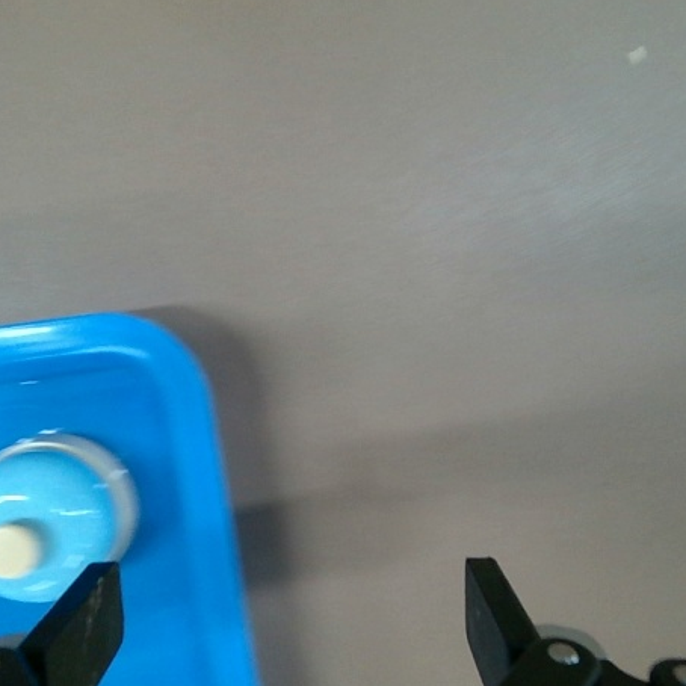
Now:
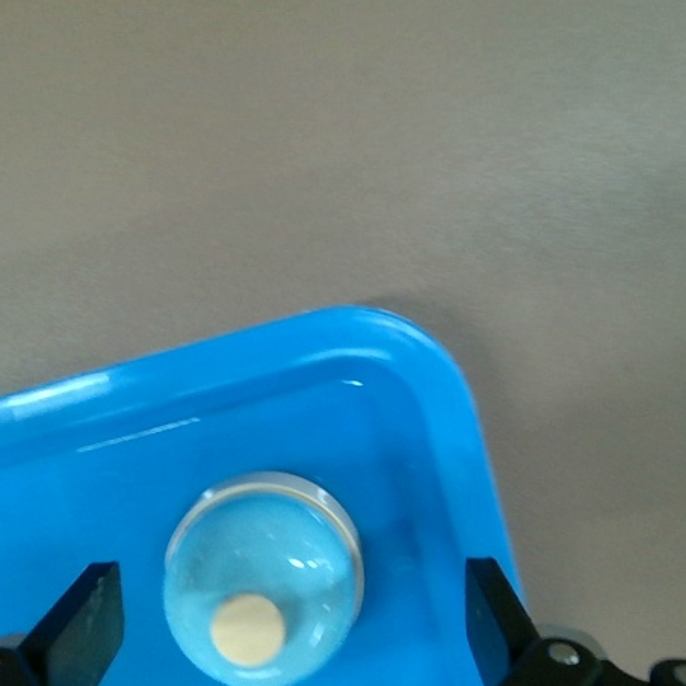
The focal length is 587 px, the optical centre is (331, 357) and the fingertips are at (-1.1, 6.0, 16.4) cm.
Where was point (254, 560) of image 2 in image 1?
[30, 500]
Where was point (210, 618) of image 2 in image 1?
out of view
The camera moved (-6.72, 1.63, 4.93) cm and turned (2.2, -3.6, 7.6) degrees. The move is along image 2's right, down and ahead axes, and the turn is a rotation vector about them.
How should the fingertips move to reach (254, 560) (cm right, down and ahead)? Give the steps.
Same point in image 1: (30, 500)
Lens distortion: small
Corrected for the turn = (30, 500) rotated by (-2.2, 3.6, -7.6) degrees = (94, 555)
Shift in x = 94 − 254 = -160 px
Pixels from centre = 94 − 331 = -237 px
Depth = (focal length × move right − pixels from centre × move ahead) / shift = (587 × (-6.72) − (-237) × 4.93) / (-160) = (-3944.64 − (-1168.41)) / (-160) = -2776.23 / (-160) = 17.4 cm
Right of the camera = (x − centre x) × depth / focal length = (254 − 331) × 17.4 / 587 = -2.3 cm
Down from the camera = (y − centre y) × depth / focal length = (560 − 357) × 17.4 / 587 = 6.0 cm
From the fingertips = (right, down, depth) − fingertips = (-2.3, 6.0, 17.4) − (-1.1, 6.0, 16.4) = (-1.2, 0.0, 1.0) cm
Would the fingertips close on that exact spot? maybe
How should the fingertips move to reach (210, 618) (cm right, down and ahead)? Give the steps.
Same point in image 1: out of view, so can't triangulate
Estimated depth ≈ 16.4 cm
Right of the camera = (x − centre x) × depth / focal length = (210 − 331) × 16.4 / 587 = -3.4 cm
Down from the camera = (y − centre y) × depth / focal length = (618 − 357) × 16.4 / 587 = 7.3 cm
From the fingertips = (right, down, depth) − fingertips = (-3.4, 7.3, 16.4) − (-1.1, 6.0, 16.4) = (-2.3, 1.3, 0.0) cm
Would the fingertips close on that exact spot? maybe
